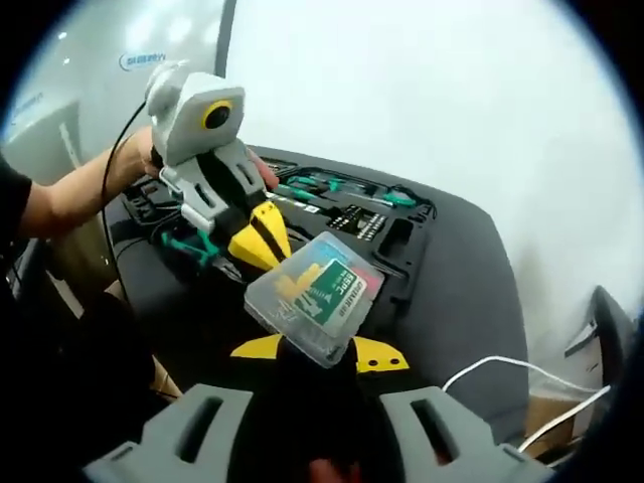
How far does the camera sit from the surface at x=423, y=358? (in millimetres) 136 mm
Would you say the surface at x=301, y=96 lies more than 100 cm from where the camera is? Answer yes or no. no
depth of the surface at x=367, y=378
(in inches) 2.8 in
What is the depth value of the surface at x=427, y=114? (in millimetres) 472 mm
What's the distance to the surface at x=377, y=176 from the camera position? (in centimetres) 53.6 cm
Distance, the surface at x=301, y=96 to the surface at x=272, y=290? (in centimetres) 79.4 cm
